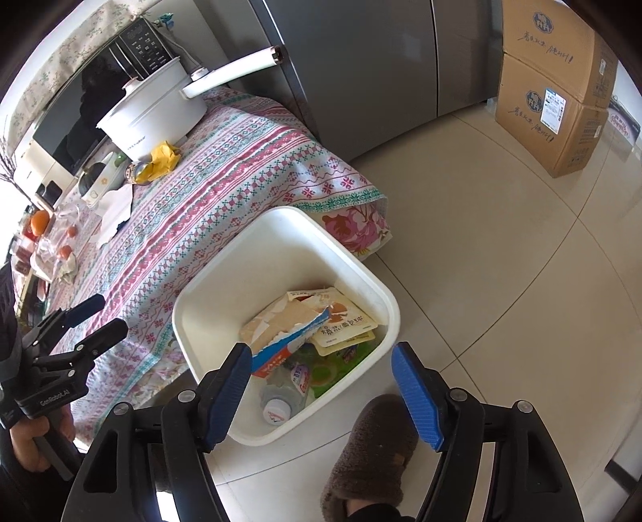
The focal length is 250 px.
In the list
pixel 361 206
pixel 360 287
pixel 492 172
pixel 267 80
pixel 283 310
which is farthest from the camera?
pixel 492 172

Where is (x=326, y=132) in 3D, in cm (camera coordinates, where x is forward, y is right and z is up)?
(48.1, 0.9, 33.7)

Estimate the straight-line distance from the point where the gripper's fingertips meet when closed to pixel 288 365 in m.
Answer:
0.23

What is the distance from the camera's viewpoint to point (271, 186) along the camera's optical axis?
273mm

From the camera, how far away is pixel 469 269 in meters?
0.46

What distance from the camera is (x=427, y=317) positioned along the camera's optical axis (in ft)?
1.49

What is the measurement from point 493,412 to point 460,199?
1.939 ft

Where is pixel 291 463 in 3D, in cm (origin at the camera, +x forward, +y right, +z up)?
(41.2, -6.4, -37.6)

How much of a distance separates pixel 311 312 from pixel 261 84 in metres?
0.64

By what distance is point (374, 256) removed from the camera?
1.710 ft

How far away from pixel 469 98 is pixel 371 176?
0.52 metres

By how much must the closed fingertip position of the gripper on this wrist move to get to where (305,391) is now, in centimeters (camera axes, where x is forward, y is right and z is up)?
(17.3, -2.3, -10.6)

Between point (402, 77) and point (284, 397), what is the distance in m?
0.70

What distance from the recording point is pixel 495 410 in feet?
0.21

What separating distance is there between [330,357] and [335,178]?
0.30 metres

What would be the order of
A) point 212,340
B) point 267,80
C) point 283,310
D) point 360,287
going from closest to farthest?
1. point 360,287
2. point 212,340
3. point 283,310
4. point 267,80

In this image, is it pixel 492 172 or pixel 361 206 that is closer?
pixel 361 206

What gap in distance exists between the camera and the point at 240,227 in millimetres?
286

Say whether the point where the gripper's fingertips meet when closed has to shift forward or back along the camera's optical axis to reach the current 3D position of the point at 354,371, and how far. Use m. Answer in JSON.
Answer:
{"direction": "forward", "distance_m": 0.077}

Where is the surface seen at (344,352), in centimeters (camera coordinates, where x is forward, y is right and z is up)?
(43.0, 4.0, -12.5)

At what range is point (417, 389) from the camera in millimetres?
82

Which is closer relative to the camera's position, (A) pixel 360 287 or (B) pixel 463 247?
(A) pixel 360 287

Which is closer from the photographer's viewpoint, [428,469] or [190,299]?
[190,299]

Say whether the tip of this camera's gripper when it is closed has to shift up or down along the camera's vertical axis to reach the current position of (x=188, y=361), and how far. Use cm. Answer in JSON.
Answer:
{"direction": "down", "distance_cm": 5.6}

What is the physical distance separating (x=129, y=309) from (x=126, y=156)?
17.07 inches

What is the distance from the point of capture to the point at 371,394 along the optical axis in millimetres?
428

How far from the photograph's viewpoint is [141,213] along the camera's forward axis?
33.0cm
